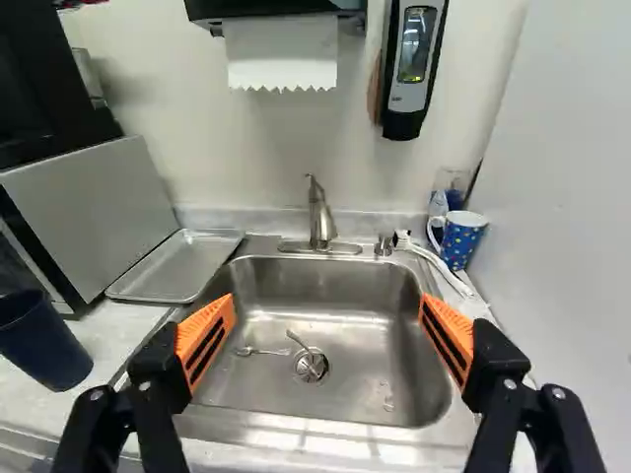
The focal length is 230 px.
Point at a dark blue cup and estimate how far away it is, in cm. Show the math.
Position in the image: (465, 226)
Opposite edges: (428, 221), (476, 247)
Size in pixels = sqrt((476 - 428)**2 + (247 - 221)**2) = 55 px
Real size ~ 13.6 cm
Distance = focal length * real size / size in pixels = 230 * 13.6 / 55 = 56.9 cm
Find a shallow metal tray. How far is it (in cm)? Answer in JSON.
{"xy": [175, 271], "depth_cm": 61.7}
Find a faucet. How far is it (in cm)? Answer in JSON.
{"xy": [320, 217], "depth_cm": 44.6}
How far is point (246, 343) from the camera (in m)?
0.654
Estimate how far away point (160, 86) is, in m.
0.588
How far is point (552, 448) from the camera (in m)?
0.087
